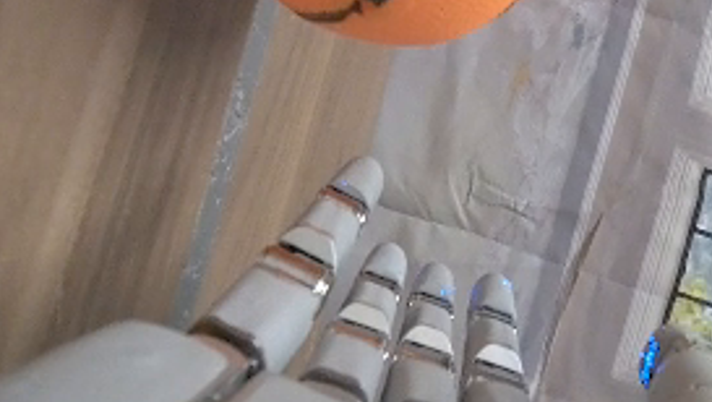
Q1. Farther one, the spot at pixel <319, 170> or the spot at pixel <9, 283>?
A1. the spot at pixel <319, 170>

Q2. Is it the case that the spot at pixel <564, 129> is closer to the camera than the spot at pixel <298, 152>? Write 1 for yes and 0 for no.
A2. 0

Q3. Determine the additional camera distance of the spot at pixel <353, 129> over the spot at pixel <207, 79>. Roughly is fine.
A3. 22 centimeters

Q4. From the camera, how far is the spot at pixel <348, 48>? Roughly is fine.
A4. 40 centimeters

